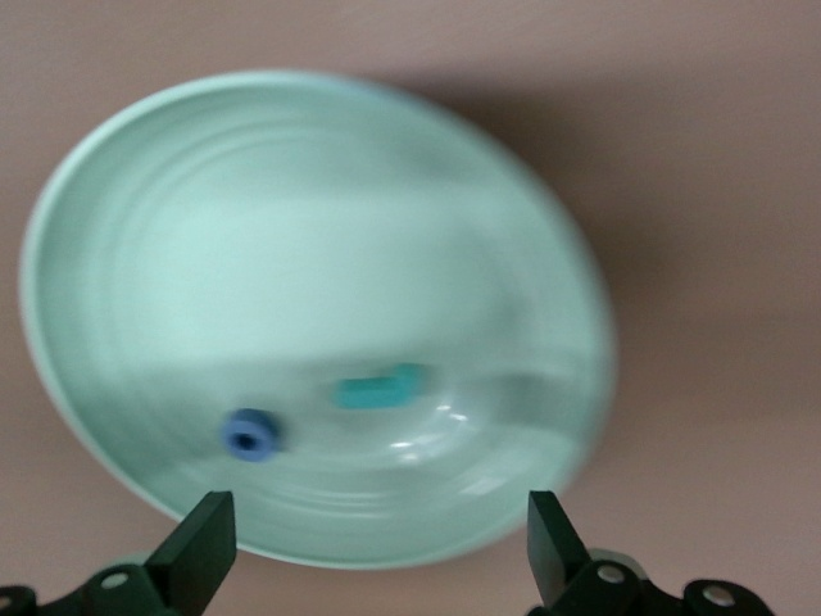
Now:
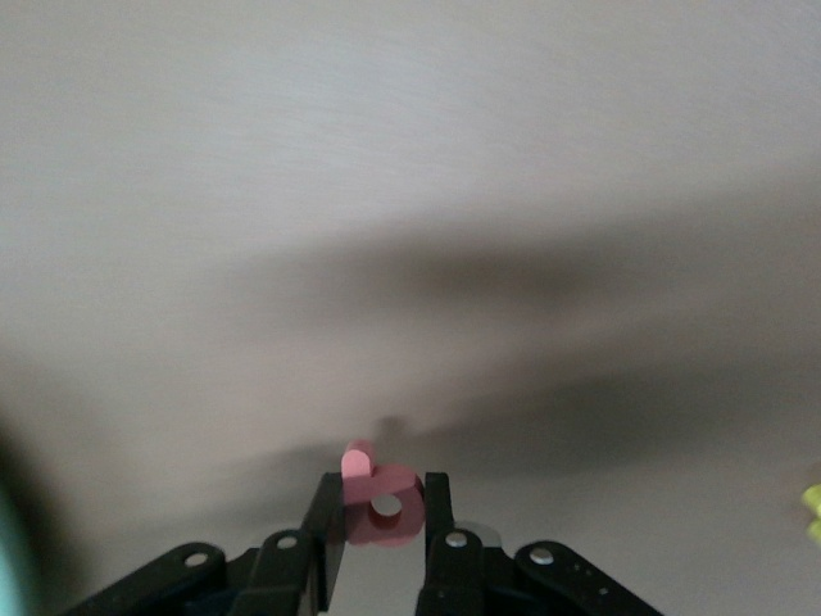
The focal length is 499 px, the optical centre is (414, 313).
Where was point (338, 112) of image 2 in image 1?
out of view
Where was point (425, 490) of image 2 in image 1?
on the gripper
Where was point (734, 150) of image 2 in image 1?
out of view
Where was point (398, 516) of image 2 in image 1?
moved
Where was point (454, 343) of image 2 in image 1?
out of view
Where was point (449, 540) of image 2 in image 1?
on the gripper
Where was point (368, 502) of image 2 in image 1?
moved
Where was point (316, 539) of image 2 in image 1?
on the gripper
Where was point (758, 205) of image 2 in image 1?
out of view
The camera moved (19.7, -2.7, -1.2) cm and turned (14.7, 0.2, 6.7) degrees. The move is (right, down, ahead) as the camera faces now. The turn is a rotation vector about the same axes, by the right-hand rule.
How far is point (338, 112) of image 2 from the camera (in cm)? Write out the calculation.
Same point in image 1: out of view, so can't triangulate
Depth by eye: about 16.0 cm
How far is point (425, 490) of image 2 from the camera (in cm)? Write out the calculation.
Same point in image 1: it moves with the camera, so can't triangulate
Depth by eye: about 14.6 cm
